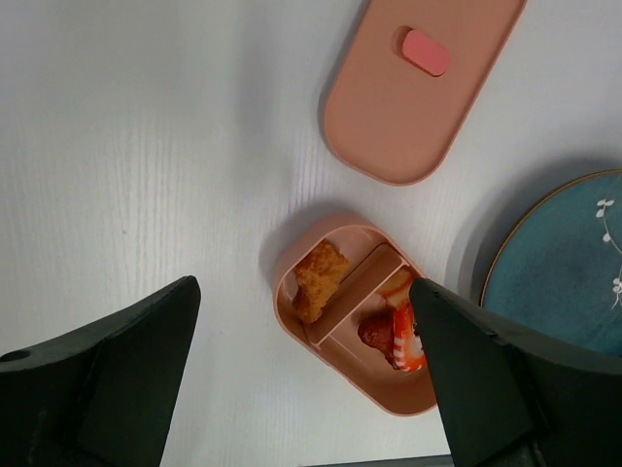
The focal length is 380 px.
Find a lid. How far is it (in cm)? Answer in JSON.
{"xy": [420, 60], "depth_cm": 26.6}
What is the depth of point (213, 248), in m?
0.29
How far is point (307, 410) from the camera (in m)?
0.36
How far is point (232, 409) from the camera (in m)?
0.34
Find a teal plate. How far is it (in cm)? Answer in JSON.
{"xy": [554, 281], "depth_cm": 35.2}
